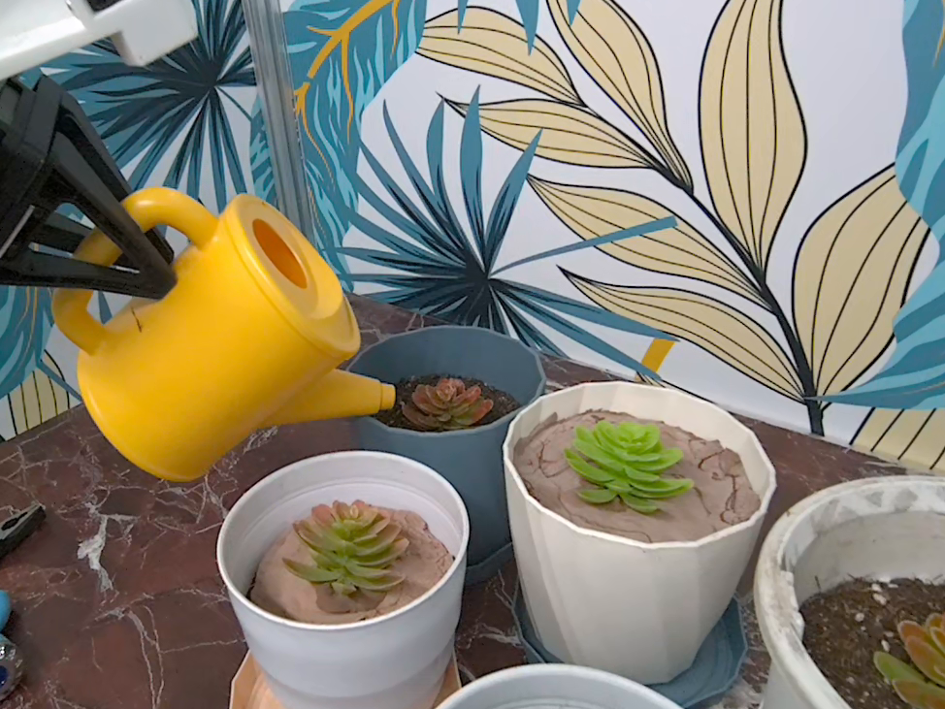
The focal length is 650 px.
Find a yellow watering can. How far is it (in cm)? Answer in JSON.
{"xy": [218, 356], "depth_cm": 31.4}
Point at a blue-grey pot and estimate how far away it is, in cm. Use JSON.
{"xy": [481, 445], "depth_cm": 39.0}
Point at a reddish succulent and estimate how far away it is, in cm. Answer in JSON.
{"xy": [446, 402], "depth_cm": 44.7}
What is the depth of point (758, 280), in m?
0.564
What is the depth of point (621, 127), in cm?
59.1
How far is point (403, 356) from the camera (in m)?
0.504
